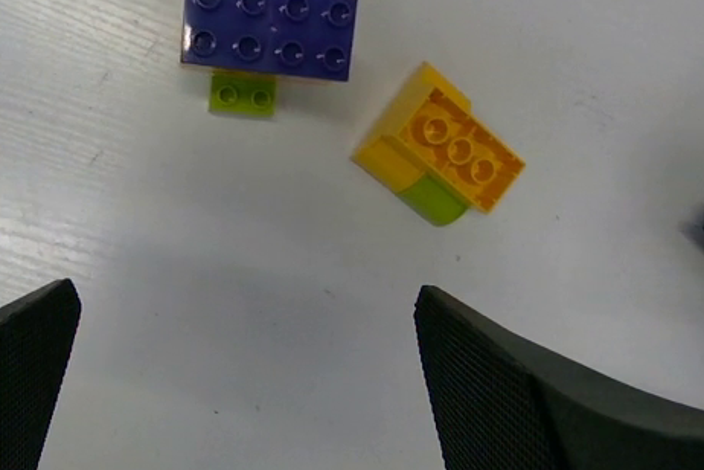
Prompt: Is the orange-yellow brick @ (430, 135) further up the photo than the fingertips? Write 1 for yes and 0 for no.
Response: 1

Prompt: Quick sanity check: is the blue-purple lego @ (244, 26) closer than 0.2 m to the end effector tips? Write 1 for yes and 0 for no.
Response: 1

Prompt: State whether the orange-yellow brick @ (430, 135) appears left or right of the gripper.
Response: Right

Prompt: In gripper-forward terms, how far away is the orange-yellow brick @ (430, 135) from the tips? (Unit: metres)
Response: About 0.138 m

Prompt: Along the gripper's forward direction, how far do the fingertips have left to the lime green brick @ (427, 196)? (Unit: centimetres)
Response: About 12.7 cm

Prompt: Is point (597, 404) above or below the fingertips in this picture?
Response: Below

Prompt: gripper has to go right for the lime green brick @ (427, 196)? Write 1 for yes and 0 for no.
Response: 1

